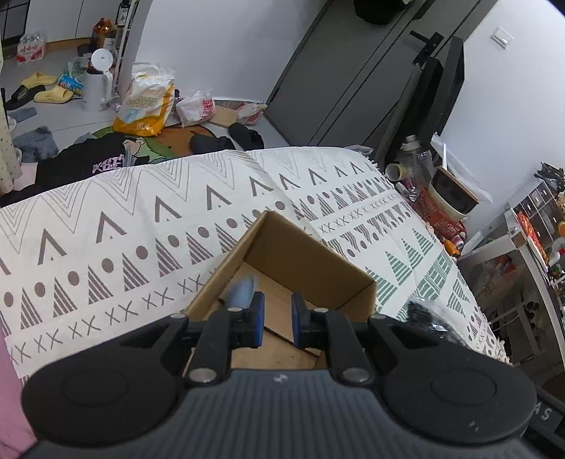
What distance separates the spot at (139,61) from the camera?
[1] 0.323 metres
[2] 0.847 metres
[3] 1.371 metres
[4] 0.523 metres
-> [2] 0.847 metres
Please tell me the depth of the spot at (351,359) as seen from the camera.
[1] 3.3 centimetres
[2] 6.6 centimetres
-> [2] 6.6 centimetres
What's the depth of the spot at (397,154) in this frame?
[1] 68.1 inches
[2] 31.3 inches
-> [2] 31.3 inches
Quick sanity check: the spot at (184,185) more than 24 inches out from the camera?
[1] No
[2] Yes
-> [1] No
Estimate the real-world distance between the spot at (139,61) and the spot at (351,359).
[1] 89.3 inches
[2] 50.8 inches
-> [2] 50.8 inches
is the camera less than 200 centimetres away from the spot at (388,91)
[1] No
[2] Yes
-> [2] Yes
